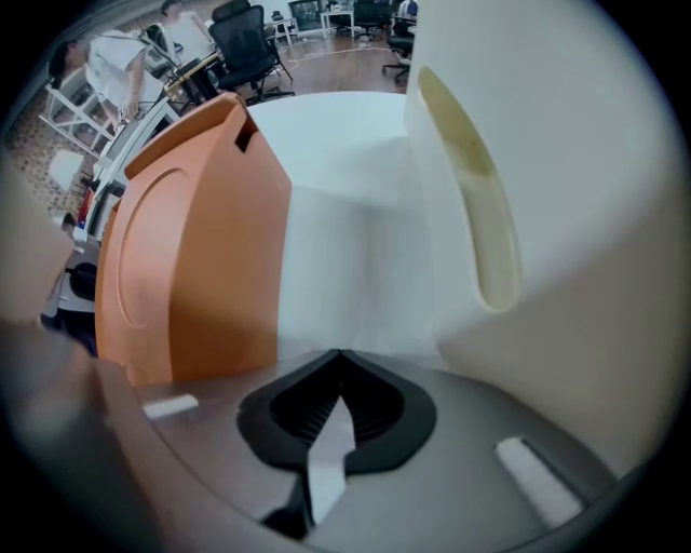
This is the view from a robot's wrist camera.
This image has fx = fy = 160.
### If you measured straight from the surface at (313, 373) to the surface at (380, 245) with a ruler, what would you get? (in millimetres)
93 millimetres

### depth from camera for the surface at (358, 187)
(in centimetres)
13.0 centimetres

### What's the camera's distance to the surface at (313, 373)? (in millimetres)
77 millimetres

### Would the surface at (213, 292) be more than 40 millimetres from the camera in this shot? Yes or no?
yes

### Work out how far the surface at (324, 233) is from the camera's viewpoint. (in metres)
0.123 metres

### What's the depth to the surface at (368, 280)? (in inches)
4.4 inches

